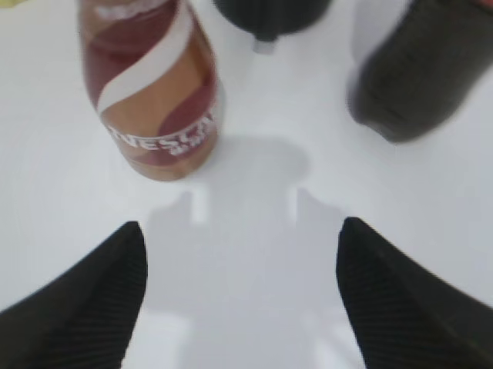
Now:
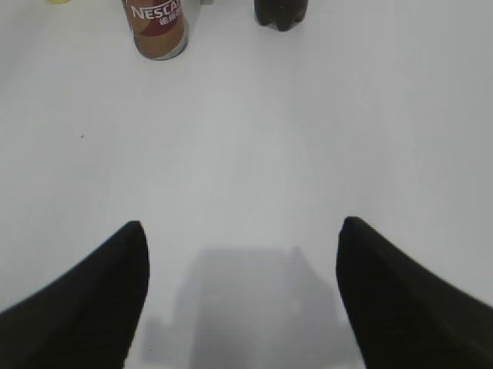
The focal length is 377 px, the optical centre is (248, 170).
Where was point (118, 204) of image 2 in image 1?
out of view
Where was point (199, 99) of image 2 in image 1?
out of view
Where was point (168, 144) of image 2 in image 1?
out of view
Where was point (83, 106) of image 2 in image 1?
out of view
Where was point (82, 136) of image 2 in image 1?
out of view
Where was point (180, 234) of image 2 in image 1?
out of view
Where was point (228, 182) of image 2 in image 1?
out of view
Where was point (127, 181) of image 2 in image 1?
out of view
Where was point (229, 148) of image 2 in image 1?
out of view
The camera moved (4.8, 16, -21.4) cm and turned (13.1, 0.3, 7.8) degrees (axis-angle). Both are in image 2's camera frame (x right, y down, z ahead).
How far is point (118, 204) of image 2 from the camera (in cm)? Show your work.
Same point in image 1: out of view, so can't triangulate
Depth by eye ≈ 25.3 cm
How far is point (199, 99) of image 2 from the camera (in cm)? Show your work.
Same point in image 1: out of view, so can't triangulate
Depth by eye ≈ 30.7 cm
